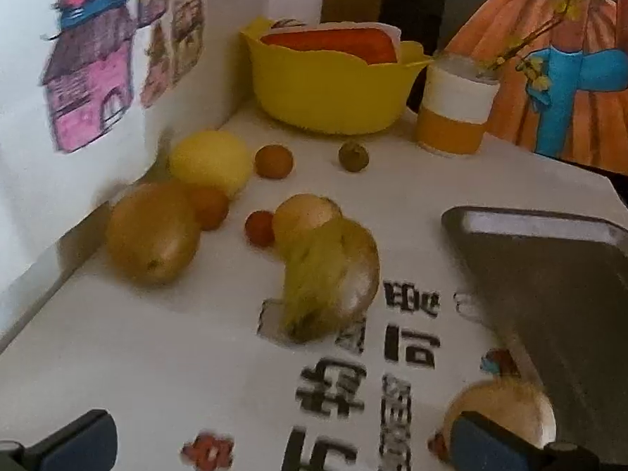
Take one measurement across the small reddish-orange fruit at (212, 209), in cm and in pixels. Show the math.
Real span ≈ 3.1 cm
Endpoints: (203, 186), (219, 226)
Apparent span = √((219 − 203)² + (226 − 186)²) = 43 px
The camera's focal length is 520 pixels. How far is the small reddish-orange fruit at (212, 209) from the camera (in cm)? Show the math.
Distance from the camera = focal length × real span ÷ apparent span = 520 × 3.1 ÷ 43 = 37.5 cm
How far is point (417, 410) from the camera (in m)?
0.249
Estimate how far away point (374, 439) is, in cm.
23.1
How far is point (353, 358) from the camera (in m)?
0.275
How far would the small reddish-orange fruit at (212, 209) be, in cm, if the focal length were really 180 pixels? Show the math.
Distance from the camera = focal length × real span ÷ apparent span = 180 × 3.1 ÷ 43 = 13.0 cm
